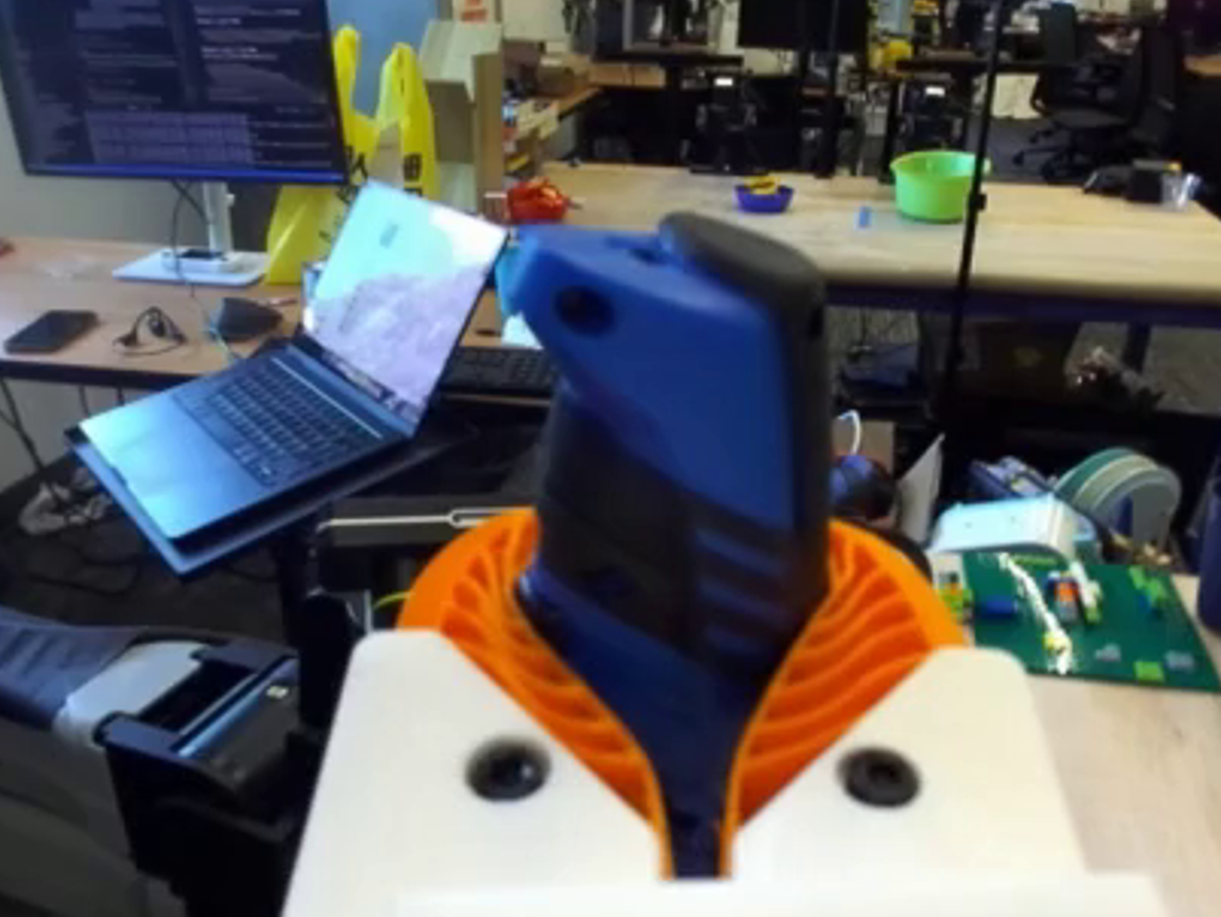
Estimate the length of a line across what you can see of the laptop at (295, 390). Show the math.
True size ≈ 41.3 cm
Edge pixels: (146, 515), (493, 225)
Apparent size = √((493 − 146)² + (515 − 225)²) = 452 px
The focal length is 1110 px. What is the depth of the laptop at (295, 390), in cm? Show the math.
Depth = focal length × true size ÷ apparent size = 1110 × 41.3 ÷ 452 = 101.4 cm
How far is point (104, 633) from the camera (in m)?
0.436
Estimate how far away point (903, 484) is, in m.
1.107
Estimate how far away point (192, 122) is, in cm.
184.5
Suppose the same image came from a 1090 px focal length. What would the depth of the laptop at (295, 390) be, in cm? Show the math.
Depth = focal length × true size ÷ apparent size = 1090 × 41.3 ÷ 452 = 99.6 cm
